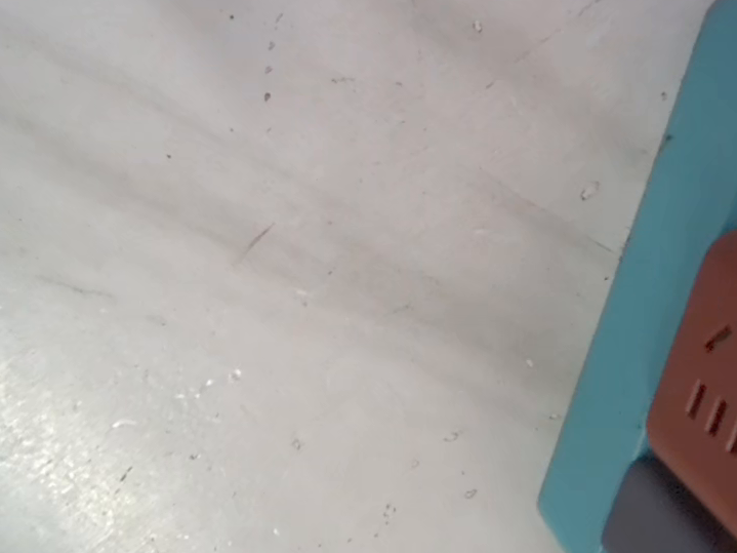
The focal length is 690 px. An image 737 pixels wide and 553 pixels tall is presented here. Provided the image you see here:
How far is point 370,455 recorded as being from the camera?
0.201m

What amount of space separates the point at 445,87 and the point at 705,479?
0.340ft

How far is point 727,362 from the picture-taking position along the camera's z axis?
15.5 centimetres

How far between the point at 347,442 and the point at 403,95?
92 mm

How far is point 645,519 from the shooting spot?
177mm

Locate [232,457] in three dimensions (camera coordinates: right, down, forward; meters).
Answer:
(-0.037, 0.045, 0.193)

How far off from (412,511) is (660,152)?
120 mm

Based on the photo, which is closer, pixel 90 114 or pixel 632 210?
pixel 90 114

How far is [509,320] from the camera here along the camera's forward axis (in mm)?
194

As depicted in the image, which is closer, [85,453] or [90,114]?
[90,114]

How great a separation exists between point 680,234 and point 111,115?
5.55 inches

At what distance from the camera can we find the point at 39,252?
163mm

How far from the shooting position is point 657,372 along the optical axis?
0.176 meters

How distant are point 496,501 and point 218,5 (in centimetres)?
15.5

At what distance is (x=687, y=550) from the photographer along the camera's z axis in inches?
6.48

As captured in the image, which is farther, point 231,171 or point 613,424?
point 613,424

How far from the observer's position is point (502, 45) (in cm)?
16.6

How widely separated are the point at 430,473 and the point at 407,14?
0.122 metres

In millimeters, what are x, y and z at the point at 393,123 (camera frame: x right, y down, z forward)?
(6, -36, 168)

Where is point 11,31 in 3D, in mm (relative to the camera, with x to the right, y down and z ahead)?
(-76, -50, 145)

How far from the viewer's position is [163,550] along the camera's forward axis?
19.9 cm
